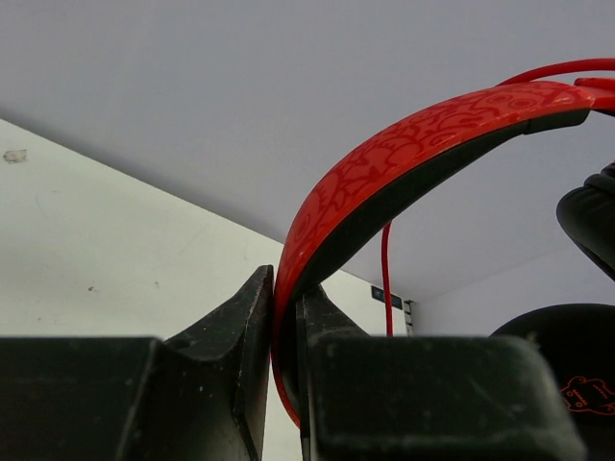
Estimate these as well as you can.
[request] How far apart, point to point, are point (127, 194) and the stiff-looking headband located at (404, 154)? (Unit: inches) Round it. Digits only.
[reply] 24
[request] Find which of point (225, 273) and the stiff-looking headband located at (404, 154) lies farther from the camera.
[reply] point (225, 273)
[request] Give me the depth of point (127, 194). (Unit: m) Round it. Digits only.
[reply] 0.61
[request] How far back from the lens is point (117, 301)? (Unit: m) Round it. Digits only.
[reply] 0.53
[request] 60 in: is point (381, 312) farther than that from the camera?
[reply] No
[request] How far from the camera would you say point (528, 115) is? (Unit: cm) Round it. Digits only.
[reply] 9
